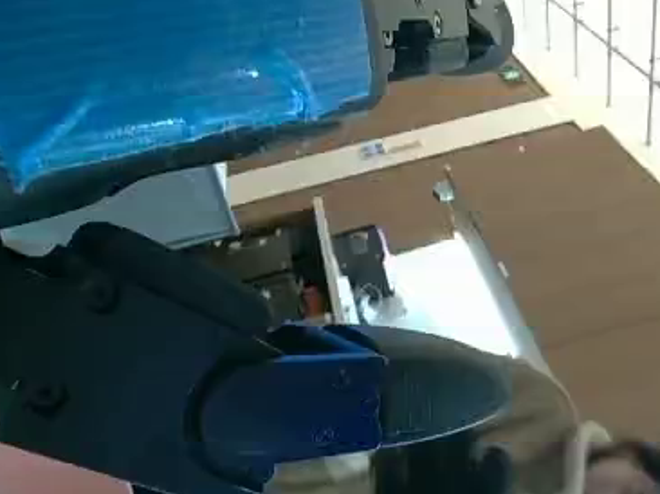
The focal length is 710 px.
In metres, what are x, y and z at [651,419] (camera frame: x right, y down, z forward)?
(1.090, 0.583, 2.282)

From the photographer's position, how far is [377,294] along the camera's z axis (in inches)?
126.85

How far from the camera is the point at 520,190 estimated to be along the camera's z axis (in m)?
3.447

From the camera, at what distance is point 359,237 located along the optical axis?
3.535m

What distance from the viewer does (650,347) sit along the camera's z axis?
251.6 centimetres

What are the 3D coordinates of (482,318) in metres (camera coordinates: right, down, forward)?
(0.637, 0.297, 2.900)

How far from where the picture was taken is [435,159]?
154.86 inches

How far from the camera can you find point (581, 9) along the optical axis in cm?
441.1

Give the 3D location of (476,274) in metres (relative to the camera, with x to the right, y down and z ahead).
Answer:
(0.659, 0.126, 3.118)

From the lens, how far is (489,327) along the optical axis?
112.26 inches

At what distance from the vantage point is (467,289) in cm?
306.1

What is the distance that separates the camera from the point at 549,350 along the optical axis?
261.4cm
